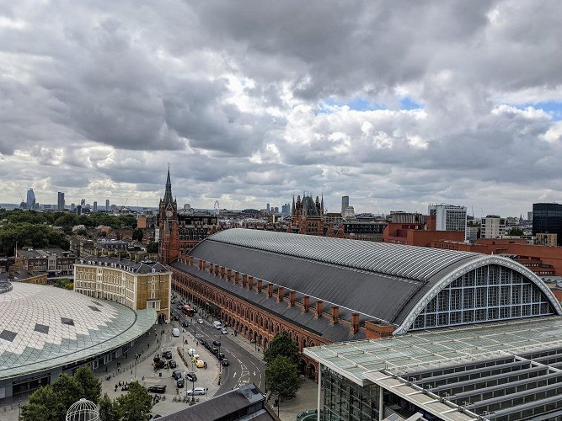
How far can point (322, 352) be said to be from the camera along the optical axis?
165 ft

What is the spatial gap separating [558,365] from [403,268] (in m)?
27.9

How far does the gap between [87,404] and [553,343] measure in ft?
167

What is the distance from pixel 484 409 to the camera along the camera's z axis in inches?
1627

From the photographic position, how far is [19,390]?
213ft

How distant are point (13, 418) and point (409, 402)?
151 ft

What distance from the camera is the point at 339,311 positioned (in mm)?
75097

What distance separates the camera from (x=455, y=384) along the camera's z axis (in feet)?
141

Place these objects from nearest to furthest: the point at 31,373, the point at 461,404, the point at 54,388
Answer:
the point at 461,404 → the point at 54,388 → the point at 31,373

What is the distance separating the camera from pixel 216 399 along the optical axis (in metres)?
43.8

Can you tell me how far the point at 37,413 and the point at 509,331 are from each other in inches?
2197

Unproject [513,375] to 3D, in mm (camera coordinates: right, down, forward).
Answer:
(21991, 15586, 45533)

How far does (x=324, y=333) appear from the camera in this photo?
7062 cm

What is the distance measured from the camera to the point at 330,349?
51322mm

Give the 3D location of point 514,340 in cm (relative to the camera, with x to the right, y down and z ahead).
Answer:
(2732, 1525, 5636)

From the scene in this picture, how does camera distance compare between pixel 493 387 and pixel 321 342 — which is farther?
pixel 321 342

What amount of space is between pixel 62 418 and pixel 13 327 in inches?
988

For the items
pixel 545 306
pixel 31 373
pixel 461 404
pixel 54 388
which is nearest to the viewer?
pixel 461 404

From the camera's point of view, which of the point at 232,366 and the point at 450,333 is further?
the point at 232,366

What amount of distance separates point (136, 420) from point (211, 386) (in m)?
19.0

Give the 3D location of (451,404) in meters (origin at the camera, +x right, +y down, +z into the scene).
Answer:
(13.21, 15.07, 37.40)

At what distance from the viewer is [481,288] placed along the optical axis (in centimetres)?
6916

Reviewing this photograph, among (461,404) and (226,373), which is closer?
(461,404)
